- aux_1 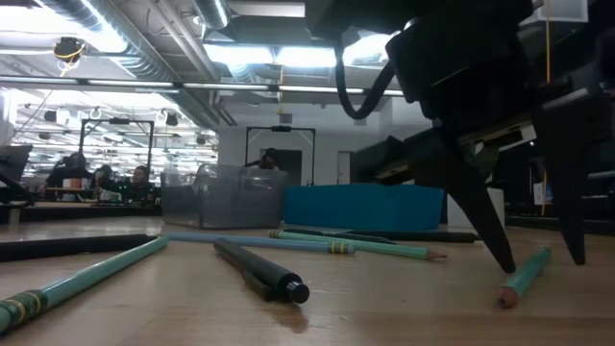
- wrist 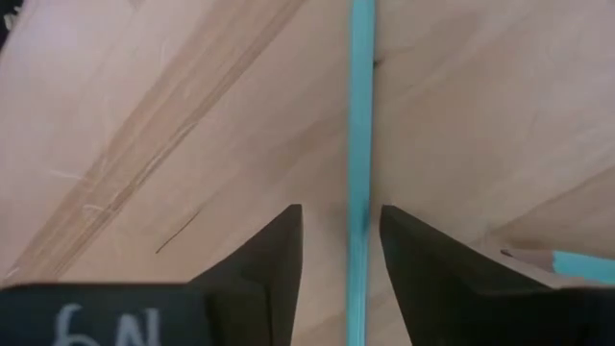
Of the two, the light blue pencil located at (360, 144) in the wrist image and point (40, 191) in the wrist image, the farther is point (40, 191) in the wrist image.
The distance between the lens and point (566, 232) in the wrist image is 93 mm.
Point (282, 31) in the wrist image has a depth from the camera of 102 mm.
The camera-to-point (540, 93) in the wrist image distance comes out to 86 mm.
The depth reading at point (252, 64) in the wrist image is 108 mm.
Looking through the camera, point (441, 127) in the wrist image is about 95 mm away.
